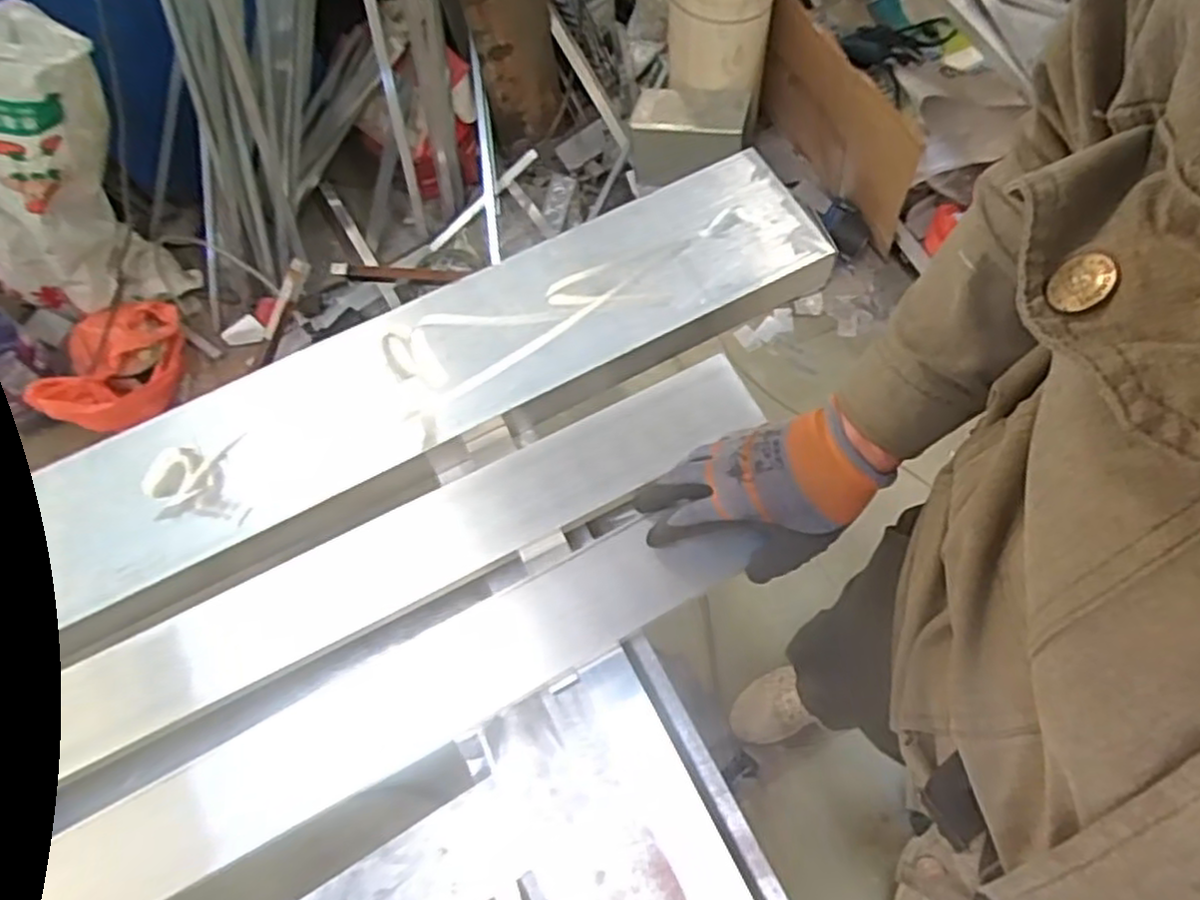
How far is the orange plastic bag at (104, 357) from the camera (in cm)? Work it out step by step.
Endpoints: (25, 389), (180, 389)
True span ≈ 31.7 cm
Span in the image = 180 - 25 = 155 px
Focal length ≈ 730 px
Distance from the camera = focal length · true span / span in the image = 730 · 31.7 / 155 = 149.3 cm
